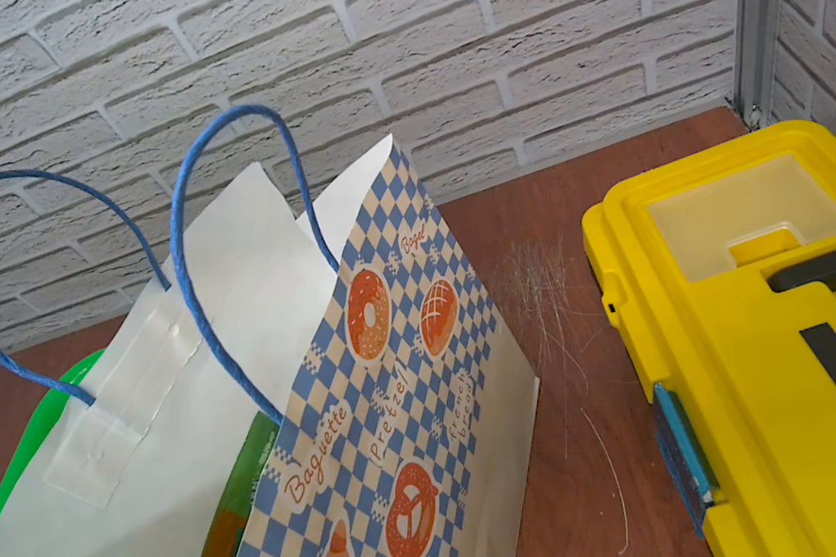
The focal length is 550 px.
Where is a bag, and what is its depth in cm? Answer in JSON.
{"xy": [350, 497], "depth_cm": 26.6}
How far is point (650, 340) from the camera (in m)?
0.328
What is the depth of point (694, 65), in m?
0.655
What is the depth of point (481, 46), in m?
0.626
